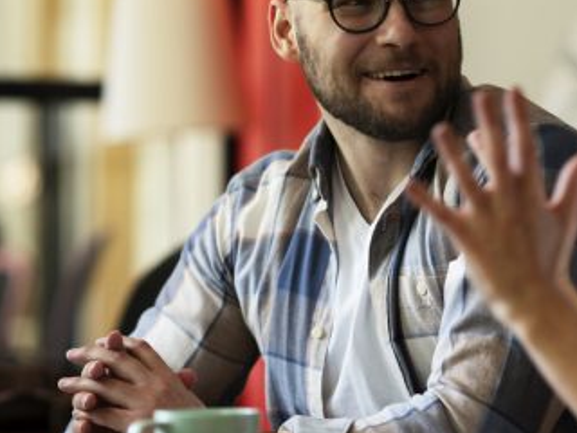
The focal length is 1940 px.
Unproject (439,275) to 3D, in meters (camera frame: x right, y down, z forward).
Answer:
(0.15, 0.06, 1.93)

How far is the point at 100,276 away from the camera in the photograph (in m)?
6.29

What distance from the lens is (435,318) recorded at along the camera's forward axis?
192 centimetres

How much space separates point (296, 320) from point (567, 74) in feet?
10.5

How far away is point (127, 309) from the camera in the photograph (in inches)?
106

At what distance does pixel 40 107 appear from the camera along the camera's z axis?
5995mm

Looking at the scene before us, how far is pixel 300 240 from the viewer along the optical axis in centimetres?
210

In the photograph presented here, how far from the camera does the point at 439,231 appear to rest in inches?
76.6

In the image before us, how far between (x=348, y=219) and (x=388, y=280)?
0.47ft

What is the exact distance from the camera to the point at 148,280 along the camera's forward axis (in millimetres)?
2669

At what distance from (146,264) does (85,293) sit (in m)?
0.22

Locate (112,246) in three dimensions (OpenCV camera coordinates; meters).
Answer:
(-0.57, 0.10, 6.29)

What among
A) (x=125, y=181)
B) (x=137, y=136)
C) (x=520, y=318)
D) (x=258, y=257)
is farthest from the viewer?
(x=125, y=181)

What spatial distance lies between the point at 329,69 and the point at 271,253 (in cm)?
21

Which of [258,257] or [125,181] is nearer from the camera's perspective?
[258,257]

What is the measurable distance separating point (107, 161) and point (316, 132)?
416 centimetres

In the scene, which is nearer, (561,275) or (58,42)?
(561,275)

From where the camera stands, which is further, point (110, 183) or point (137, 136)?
point (110, 183)

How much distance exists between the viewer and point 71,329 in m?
6.07

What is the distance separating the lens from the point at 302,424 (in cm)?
175

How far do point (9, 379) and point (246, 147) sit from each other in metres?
3.16

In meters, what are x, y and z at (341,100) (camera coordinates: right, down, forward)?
(0.06, -0.12, 2.08)

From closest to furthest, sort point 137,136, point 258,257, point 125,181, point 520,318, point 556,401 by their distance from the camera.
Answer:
point 520,318
point 556,401
point 258,257
point 137,136
point 125,181
